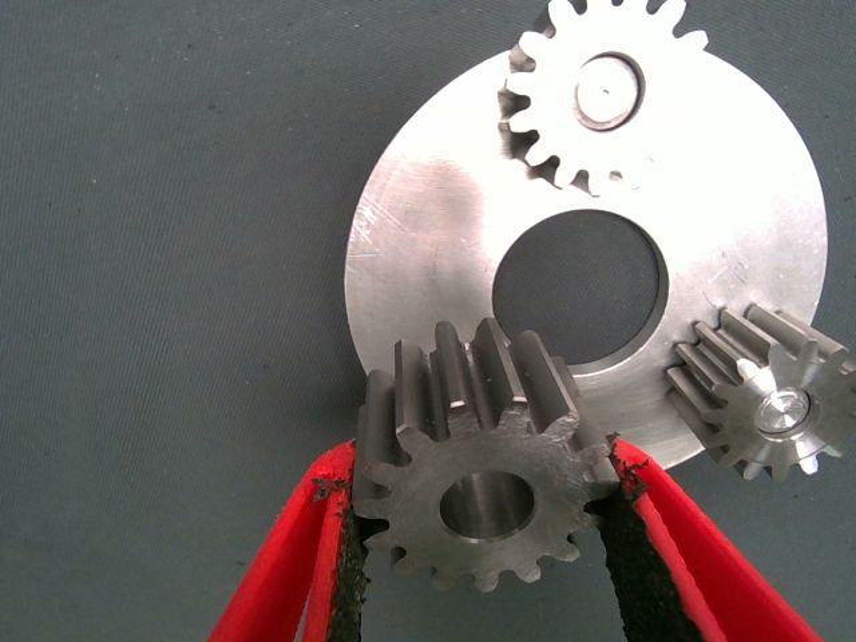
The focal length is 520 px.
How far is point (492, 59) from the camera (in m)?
0.13
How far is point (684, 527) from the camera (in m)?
0.07
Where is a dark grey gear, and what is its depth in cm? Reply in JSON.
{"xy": [484, 462], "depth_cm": 7.7}
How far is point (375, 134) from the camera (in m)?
0.14
